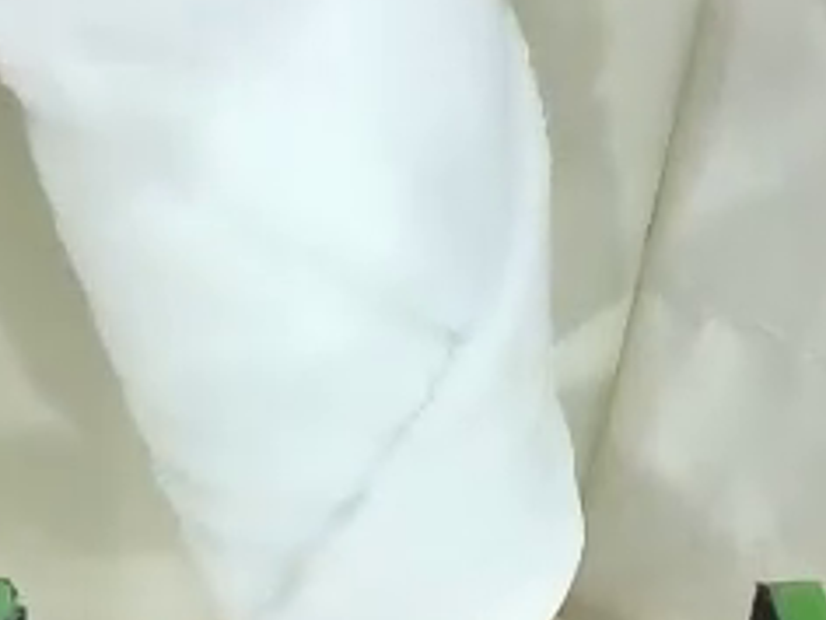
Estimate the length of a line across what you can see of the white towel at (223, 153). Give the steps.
Real span ≈ 7.5 cm
Opposite edges: (45, 189), (536, 92)
Apparent span = sqrt((536 - 45)^2 + (189 - 92)^2) = 500 px
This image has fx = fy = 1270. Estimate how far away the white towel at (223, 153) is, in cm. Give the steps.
Distance = focal length * real span / apparent span = 1270 * 7.5 / 500 = 19.1 cm
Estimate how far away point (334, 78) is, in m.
0.169
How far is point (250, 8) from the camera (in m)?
0.162
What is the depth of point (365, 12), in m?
0.165
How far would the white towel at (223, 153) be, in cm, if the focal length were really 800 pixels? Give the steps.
Distance = focal length * real span / apparent span = 800 * 7.5 / 500 = 12.0 cm
